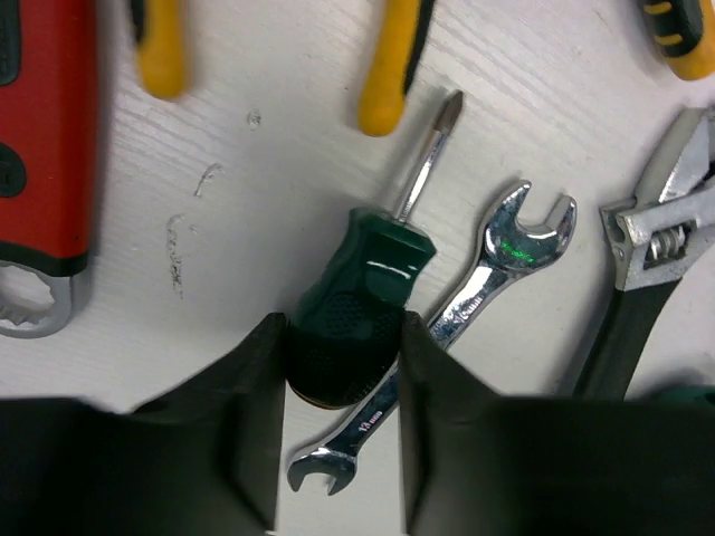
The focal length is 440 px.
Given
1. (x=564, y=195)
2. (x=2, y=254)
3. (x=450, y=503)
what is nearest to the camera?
(x=450, y=503)

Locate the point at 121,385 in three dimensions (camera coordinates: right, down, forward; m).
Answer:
(-0.084, 0.039, 0.151)

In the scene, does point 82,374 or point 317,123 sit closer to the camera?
point 317,123

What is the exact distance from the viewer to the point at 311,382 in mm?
129

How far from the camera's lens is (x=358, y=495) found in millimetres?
197

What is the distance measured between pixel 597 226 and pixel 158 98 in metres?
0.143

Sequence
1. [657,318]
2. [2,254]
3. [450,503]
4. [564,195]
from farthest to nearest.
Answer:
[657,318] > [564,195] > [2,254] > [450,503]

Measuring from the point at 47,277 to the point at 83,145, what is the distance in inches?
1.57

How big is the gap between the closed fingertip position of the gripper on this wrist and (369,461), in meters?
0.075

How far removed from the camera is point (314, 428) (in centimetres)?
17.4

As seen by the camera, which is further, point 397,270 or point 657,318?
point 657,318

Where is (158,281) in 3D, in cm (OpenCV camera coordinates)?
(-6.3, 0.3, 13.6)

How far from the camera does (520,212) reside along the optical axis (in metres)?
0.143

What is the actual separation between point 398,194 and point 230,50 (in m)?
0.060

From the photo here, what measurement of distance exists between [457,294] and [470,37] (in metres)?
0.080

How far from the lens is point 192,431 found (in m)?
0.060

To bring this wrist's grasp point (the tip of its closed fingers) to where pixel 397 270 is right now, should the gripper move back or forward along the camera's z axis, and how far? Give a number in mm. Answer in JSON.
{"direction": "back", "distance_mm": 29}

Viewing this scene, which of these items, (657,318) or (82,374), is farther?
(657,318)

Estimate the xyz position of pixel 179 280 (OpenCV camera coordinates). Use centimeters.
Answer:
(-5.7, 0.2, 13.7)

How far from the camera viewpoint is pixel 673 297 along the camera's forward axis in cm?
17.0

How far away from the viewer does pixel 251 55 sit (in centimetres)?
11.1

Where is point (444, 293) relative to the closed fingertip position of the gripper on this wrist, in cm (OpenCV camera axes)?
(3.5, -1.0, 0.4)

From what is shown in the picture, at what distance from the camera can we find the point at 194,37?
0.352 feet

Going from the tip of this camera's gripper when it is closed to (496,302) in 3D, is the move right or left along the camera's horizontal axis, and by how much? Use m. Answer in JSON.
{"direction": "right", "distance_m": 0.055}

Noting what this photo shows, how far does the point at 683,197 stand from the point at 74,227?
18.2cm

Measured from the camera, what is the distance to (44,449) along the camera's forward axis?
3.7 centimetres

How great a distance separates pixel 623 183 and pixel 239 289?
0.132 m
